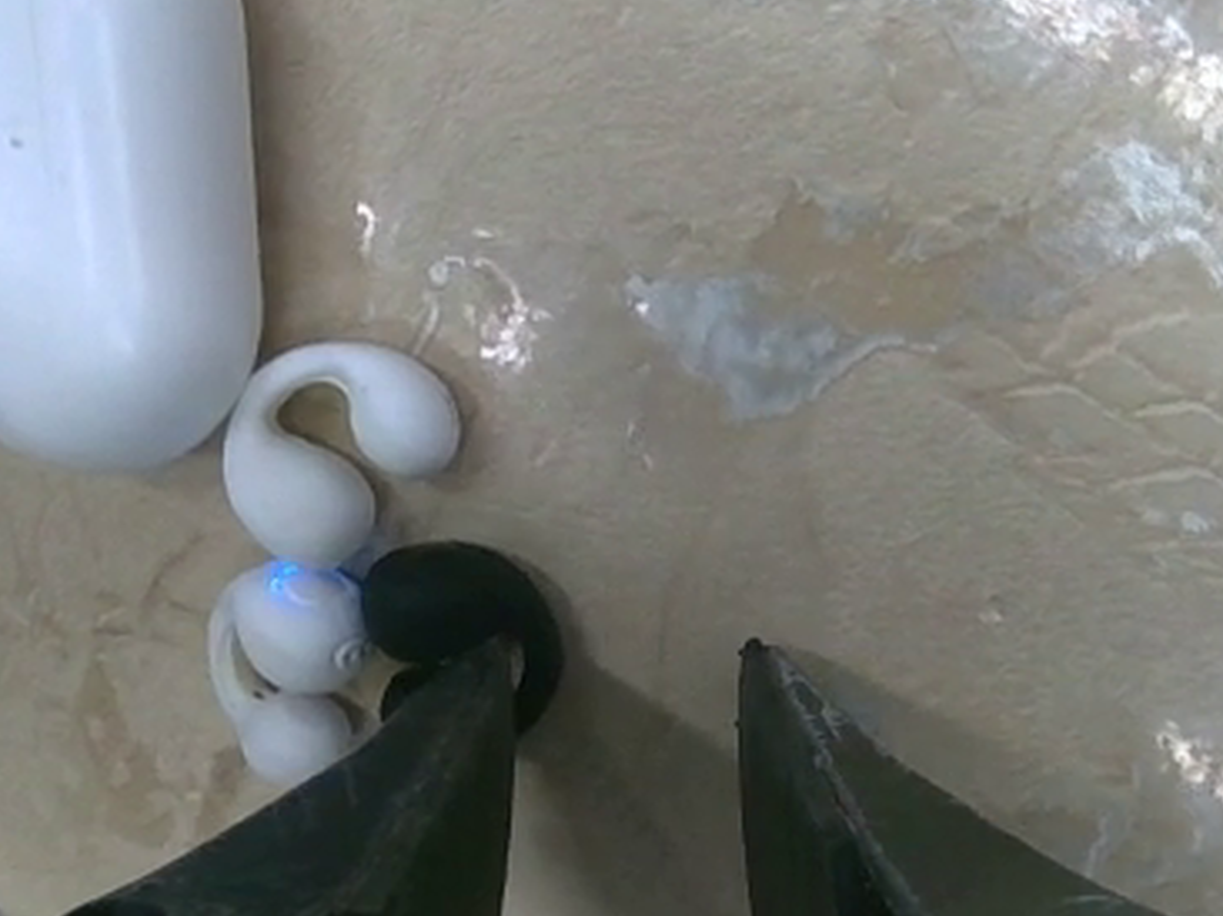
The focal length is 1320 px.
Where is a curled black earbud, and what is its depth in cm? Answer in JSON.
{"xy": [446, 596], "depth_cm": 15.0}
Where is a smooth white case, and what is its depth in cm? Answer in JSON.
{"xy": [65, 45], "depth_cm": 13.0}
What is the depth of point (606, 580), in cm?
15.4
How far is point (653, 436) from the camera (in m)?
0.148
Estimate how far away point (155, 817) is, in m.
0.177
